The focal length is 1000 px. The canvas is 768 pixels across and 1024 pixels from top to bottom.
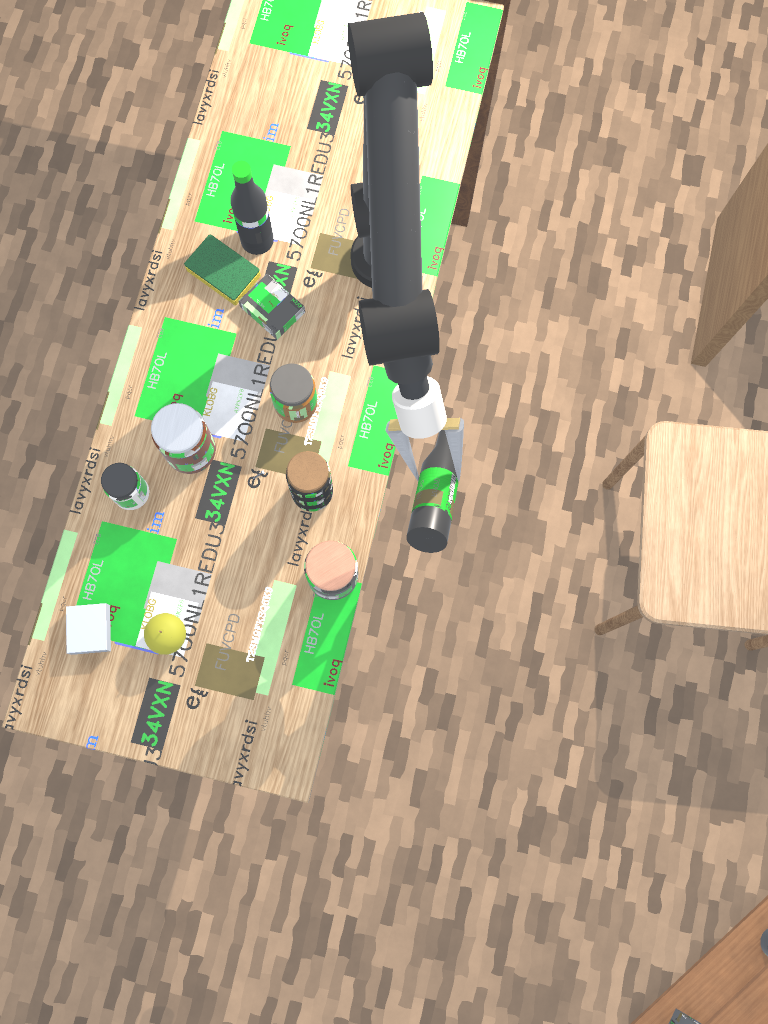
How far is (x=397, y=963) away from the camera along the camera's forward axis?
2351 millimetres

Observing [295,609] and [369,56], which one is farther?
[295,609]

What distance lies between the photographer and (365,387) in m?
1.75

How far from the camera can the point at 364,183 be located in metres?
1.52

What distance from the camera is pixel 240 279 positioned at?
1766 mm

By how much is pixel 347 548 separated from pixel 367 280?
50.2cm

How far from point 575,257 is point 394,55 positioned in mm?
1649

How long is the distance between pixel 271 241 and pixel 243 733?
86.2 cm

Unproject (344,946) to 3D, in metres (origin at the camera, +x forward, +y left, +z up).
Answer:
(2.357, 0.093, -1.023)

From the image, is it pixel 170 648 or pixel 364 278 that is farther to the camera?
pixel 364 278

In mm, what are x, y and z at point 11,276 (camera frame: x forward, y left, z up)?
(2714, 1009, 638)

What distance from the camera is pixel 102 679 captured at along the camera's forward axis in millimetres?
1639

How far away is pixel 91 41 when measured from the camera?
9.432 feet

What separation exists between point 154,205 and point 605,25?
4.610 feet

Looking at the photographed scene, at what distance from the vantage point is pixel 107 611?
5.399 feet

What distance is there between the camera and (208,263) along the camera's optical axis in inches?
69.77

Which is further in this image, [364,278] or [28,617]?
[28,617]
